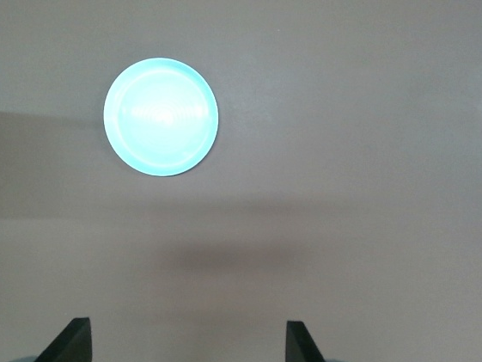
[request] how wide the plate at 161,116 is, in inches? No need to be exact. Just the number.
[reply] 7
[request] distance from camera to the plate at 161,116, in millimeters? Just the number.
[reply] 550
